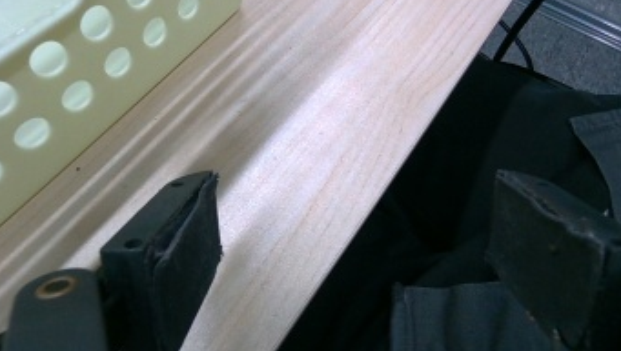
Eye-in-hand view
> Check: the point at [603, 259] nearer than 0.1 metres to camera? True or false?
true
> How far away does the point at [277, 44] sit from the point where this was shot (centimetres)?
~15.0 centimetres
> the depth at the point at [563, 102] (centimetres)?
~26.5 centimetres
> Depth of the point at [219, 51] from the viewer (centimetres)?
~14.7 centimetres
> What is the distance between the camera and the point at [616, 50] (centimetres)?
~105.2 centimetres
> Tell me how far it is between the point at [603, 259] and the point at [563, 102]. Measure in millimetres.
~249 millimetres
